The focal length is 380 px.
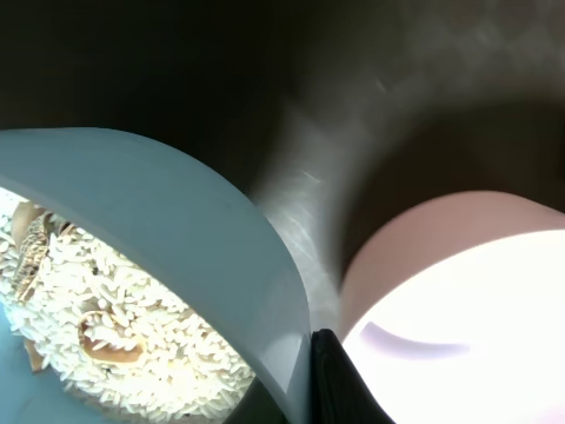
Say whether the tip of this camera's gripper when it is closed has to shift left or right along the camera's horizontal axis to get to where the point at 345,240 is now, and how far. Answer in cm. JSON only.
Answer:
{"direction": "right", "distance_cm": 2.2}

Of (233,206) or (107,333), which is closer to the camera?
(233,206)

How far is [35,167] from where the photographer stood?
65mm

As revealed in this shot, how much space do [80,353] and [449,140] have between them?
144 mm

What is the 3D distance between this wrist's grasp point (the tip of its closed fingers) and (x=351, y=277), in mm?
64

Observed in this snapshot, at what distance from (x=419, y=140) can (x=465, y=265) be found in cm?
5.8

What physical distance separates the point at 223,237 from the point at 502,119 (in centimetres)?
11.3

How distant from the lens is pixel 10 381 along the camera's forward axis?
11.9cm

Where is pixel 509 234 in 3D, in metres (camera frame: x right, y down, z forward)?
(0.059, 0.006, 0.096)

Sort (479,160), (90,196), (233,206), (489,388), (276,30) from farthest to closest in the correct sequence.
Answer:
(489,388)
(479,160)
(276,30)
(233,206)
(90,196)

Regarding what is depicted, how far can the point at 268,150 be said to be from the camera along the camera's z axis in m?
0.137

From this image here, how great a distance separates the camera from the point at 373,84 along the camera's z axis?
126 mm

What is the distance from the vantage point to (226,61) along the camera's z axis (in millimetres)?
121

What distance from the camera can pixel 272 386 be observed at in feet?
0.204

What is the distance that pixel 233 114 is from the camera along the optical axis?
0.130 meters

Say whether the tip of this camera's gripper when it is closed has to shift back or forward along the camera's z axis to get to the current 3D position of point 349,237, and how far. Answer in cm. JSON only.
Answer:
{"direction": "forward", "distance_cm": 6.2}

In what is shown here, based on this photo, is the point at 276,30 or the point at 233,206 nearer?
the point at 233,206

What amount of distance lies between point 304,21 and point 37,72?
0.084 metres

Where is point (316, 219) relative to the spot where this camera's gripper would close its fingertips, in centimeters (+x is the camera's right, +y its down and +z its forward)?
(0.9, -3.1, 5.8)

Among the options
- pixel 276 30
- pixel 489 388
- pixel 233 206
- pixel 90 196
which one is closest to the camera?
pixel 90 196

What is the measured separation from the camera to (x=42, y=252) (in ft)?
0.380

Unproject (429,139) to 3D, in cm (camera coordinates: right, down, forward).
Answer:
(5.3, -2.6, 13.6)

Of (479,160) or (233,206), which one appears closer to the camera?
(233,206)

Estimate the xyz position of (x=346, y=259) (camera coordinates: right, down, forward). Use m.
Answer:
(0.028, 0.021, 0.164)

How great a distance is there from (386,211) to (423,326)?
64 millimetres

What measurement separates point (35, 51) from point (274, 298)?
10.6 centimetres

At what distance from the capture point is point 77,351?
12.4 cm
